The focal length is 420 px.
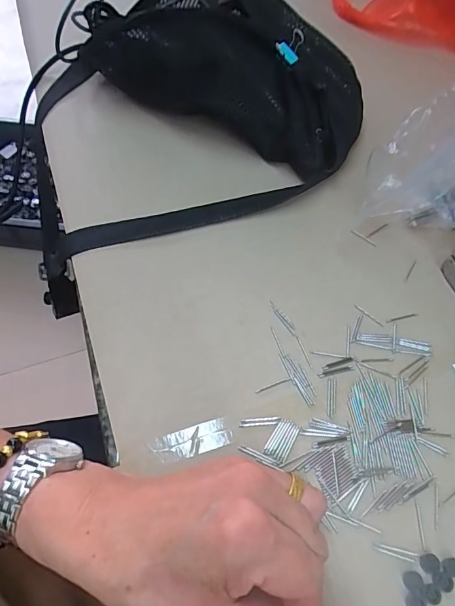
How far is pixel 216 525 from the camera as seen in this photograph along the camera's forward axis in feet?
0.565

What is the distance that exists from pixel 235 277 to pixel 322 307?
0.225 feet

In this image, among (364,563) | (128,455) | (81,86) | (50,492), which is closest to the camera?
(50,492)

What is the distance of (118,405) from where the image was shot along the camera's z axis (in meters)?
0.274

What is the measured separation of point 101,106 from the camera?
16.72 inches

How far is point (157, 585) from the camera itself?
17.5 cm

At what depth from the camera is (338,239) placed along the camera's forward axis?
33.4 centimetres

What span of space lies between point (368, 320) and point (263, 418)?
103 mm

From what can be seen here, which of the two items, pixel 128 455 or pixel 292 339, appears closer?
pixel 128 455

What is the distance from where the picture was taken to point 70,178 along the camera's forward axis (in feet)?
1.631

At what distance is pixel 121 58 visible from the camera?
410mm

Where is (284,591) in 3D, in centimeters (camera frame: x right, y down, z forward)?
(2.4, 12.1, 17.7)

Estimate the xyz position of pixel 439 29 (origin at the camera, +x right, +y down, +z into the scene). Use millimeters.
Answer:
(237, -306, 474)

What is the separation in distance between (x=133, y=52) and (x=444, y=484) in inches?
16.94

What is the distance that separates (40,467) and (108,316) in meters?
0.120

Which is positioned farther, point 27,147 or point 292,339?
point 27,147

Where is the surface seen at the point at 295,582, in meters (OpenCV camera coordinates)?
(0.028, 0.117, 0.177)

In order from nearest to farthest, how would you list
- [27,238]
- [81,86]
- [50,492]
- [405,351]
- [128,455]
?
[50,492]
[128,455]
[405,351]
[81,86]
[27,238]

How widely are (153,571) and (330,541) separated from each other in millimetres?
106

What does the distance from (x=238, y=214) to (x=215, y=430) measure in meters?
0.173

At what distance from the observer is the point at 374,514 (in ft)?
0.782

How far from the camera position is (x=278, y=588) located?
175 millimetres
